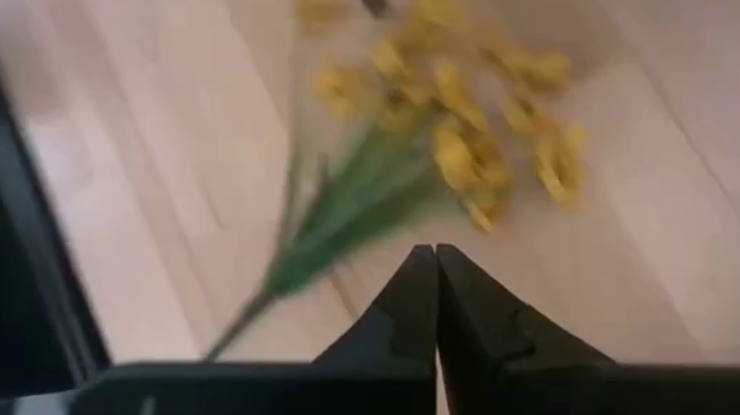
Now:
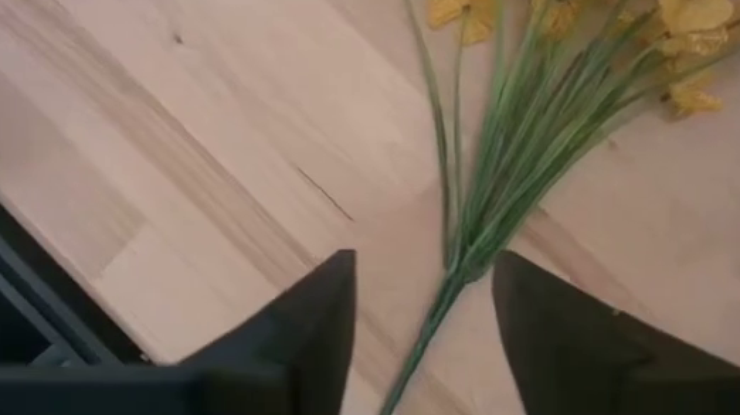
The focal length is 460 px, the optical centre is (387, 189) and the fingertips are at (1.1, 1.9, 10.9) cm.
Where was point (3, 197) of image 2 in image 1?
[27, 132]
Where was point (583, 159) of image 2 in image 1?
[390, 233]
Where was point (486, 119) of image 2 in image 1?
[326, 177]
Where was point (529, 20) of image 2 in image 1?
[372, 113]
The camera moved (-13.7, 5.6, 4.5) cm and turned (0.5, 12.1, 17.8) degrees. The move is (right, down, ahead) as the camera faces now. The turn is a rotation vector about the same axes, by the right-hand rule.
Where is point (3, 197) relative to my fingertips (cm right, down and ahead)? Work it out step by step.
Match in image 1: (27, 132)
Lens distortion: small
With the camera's turn undone = (27, 132) rotated by (-0.5, -12.1, -17.8) degrees = (-163, 279)
Disparity in x = -163 - 3 = -166 px
Pixels from centre = -163 - 387 = -550 px
Depth = (focal length * move right - pixels from centre * move ahead) / disparity = (460 * (-13.7) - (-550) * 4.5) / (-166) = (-6302 - (-2475)) / (-166) = -3827 / (-166) = 23.1 cm
Right of the camera: about -19.6 cm
Down from the camera: about 0.4 cm
From the fingertips = (right, down, depth) - fingertips = (-19.6, 0.4, 23.1) - (1.1, 1.9, 10.9) = (-20.7, -1.5, 12.2) cm
Is that point where the fingertips would close? no
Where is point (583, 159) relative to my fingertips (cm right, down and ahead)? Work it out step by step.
Match in image 1: (390, 233)
Lens distortion: small
With the camera's turn undone = (390, 233) rotated by (-0.5, -12.1, -17.8) degrees = (307, 250)
Disparity in x = 307 - 583 = -276 px
Pixels from centre = 307 - 387 = -80 px
Depth = (focal length * move right - pixels from centre * move ahead) / disparity = (460 * (-13.7) - (-80) * 4.5) / (-276) = (-6302 - (-360)) / (-276) = -5942 / (-276) = 21.5 cm
Right of the camera = (x - centre x) * depth / focal length = (583 - 387) * 21.5 / 460 = 9.2 cm
Down from the camera = (y - centre y) * depth / focal length = (159 - 189) * 21.5 / 460 = -1.4 cm
From the fingertips = (right, down, depth) - fingertips = (9.2, -1.4, 21.5) - (1.1, 1.9, 10.9) = (8.1, -3.3, 10.6) cm
Is that point where the fingertips would close? no
